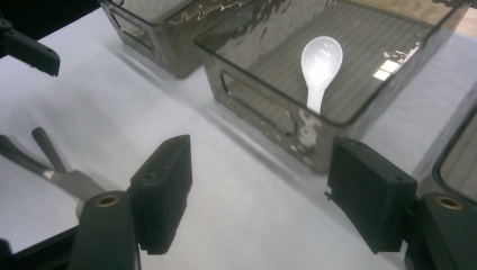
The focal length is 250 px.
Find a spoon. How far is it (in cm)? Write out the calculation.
Location: (322, 55)
Edge pixels: (301, 65), (332, 78)
Apparent size = √((332 - 301)² + (78 - 65)²) = 34 px
Actual size ≈ 3.6 cm
Depth = focal length × actual size / apparent size = 250 × 3.6 / 34 = 26.5 cm
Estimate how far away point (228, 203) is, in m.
0.210
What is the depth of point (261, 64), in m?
0.297
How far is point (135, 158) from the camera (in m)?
0.249
